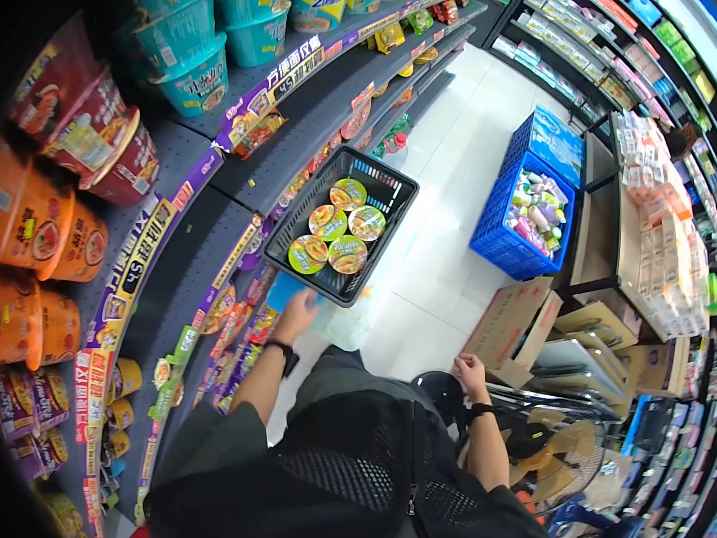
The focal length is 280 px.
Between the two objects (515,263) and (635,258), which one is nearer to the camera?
(635,258)

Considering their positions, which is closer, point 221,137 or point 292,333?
point 221,137

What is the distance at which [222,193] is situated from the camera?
0.626 meters

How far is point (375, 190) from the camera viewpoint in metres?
1.023

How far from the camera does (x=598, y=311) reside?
1082 mm

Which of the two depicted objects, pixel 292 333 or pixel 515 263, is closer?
pixel 292 333

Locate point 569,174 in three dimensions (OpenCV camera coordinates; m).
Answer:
(1.396, -0.668, 1.376)

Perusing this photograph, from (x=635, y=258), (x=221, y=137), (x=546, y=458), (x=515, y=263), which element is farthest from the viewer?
(x=515, y=263)

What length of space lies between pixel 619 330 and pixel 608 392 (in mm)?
385

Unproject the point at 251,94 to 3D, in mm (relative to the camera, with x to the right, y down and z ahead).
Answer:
(-172, -263, 335)

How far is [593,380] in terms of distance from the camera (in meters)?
0.975

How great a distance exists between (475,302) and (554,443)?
3.381 feet

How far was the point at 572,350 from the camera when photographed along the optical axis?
0.995 m

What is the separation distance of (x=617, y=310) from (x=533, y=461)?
119.3 centimetres

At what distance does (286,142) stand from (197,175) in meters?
0.375

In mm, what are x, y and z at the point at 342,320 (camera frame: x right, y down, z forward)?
(-63, 190, 1014)

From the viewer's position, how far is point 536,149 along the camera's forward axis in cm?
139.9

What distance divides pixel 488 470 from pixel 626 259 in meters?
1.176

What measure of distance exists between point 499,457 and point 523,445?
0.786 feet

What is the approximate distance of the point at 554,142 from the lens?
4.637ft

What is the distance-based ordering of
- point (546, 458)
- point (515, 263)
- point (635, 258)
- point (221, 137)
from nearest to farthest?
point (221, 137)
point (546, 458)
point (635, 258)
point (515, 263)

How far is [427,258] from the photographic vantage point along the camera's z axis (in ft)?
5.222

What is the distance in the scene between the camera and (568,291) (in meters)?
1.171
